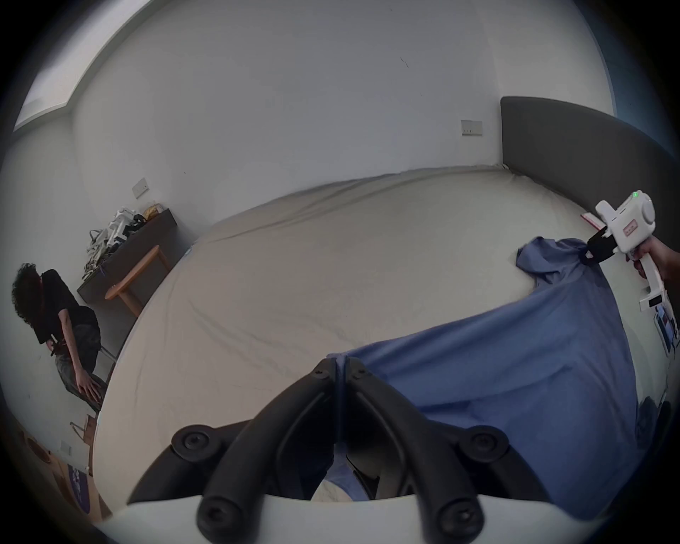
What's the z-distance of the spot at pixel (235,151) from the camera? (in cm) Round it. Around 87 centimeters.
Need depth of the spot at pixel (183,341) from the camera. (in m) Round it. Around 0.39 meters.
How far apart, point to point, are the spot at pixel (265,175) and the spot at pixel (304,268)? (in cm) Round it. Around 79 centimeters.
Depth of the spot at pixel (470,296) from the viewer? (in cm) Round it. Around 33 centimeters.
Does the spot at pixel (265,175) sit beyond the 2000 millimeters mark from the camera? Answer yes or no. No.
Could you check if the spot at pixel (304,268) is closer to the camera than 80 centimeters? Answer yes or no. Yes.
